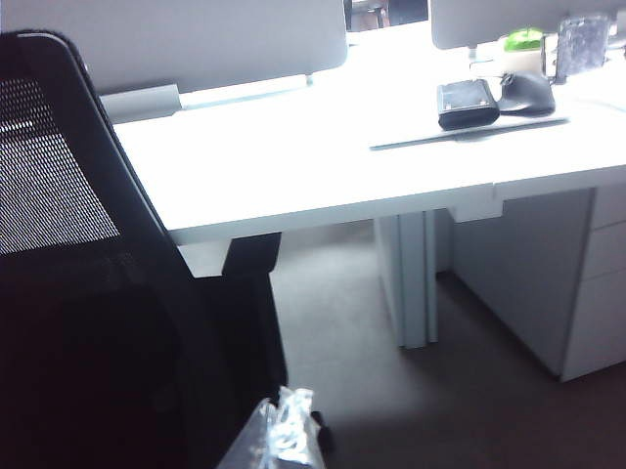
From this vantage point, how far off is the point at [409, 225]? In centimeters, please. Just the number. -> 108.2
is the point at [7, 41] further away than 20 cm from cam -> yes
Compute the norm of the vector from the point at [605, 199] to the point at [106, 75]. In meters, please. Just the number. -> 1.128
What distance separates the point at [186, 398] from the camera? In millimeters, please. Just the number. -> 610
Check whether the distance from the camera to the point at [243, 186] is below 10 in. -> no
